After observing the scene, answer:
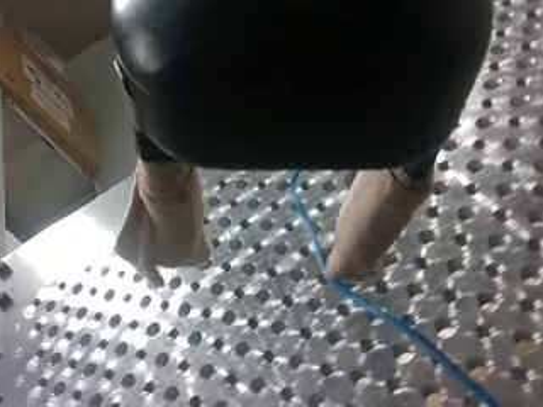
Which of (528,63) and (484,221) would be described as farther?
(528,63)

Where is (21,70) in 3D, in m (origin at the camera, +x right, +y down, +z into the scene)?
(-0.746, -0.397, 1.518)

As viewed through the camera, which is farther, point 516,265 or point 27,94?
point 27,94

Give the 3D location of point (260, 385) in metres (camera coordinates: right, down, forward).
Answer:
(-0.005, 0.080, 0.224)

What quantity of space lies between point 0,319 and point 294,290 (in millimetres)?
200

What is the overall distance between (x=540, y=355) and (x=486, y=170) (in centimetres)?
9.1

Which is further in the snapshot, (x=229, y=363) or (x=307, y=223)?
(x=307, y=223)

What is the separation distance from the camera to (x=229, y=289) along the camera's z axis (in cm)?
26.3

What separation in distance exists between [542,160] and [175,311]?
0.622 feet

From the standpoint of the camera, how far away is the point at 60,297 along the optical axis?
310 mm

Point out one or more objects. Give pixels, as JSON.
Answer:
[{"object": "blue cable", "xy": [319, 255]}]

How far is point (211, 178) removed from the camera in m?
0.323

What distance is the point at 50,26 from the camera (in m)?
2.164

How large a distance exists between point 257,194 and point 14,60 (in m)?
1.509

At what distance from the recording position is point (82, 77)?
6.995ft

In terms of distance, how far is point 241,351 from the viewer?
238mm

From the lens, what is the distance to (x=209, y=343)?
248 mm

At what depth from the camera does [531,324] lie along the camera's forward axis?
197mm
